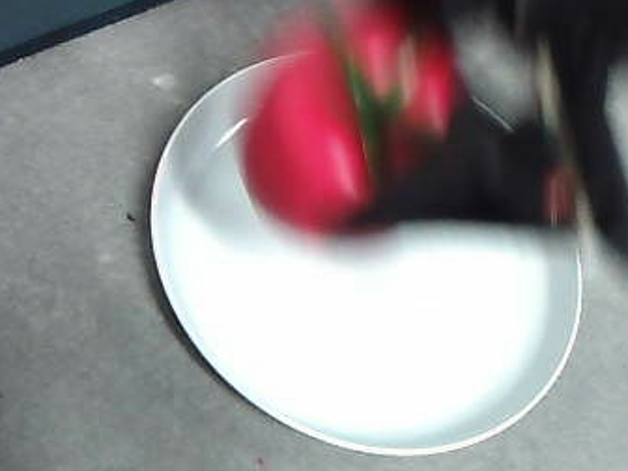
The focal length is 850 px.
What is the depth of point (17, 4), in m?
0.352
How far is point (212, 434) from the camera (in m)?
0.319
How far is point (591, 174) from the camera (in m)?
0.231
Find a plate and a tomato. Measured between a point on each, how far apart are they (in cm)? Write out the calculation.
Plate: at (410, 339), depth ≈ 35.9 cm
Tomato: at (365, 92), depth ≈ 24.1 cm
Gap across the image ≈ 6.9 cm
Depth gap = 35.9 - 24.1 = 11.8 cm
Straight-line distance = √(gap across the image² + depth gap²) = √(6.9² + 11.8²) = 13.7 cm
